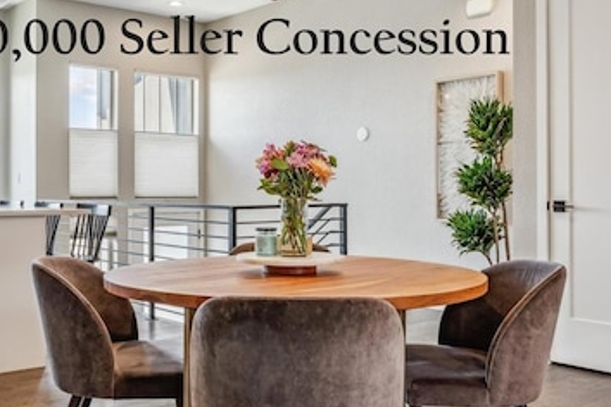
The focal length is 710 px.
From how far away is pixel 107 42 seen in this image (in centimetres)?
757

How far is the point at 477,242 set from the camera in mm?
5253

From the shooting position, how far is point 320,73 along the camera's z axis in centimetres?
713

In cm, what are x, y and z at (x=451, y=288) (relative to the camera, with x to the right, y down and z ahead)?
(38, 23, 194)

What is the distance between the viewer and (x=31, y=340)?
3.85 m

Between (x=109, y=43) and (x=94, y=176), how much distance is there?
4.81ft

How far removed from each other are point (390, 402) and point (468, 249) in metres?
3.80

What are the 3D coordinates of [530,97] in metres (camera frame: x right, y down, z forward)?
(1.33, -0.63, 4.41)

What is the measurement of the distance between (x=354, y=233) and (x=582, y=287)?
285 cm

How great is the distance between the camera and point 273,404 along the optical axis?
158 centimetres

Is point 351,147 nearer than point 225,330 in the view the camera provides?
No

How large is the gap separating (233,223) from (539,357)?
9.46 ft

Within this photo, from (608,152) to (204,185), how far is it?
206 inches

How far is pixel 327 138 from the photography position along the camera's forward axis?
708 cm

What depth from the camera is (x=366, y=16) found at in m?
6.70

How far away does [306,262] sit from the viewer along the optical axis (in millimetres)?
2265

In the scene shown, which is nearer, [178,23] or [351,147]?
[351,147]

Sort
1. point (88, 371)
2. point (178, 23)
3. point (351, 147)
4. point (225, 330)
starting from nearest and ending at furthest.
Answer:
point (225, 330) < point (88, 371) < point (351, 147) < point (178, 23)

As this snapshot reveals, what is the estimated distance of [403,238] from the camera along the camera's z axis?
6.44 m

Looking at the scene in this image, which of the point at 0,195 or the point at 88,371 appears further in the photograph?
the point at 0,195

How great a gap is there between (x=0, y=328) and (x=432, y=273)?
2543 mm

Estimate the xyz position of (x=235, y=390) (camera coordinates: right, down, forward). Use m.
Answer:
(-0.16, 0.42, 1.60)

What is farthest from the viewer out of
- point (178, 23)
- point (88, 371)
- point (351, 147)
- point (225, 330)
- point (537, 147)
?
point (178, 23)
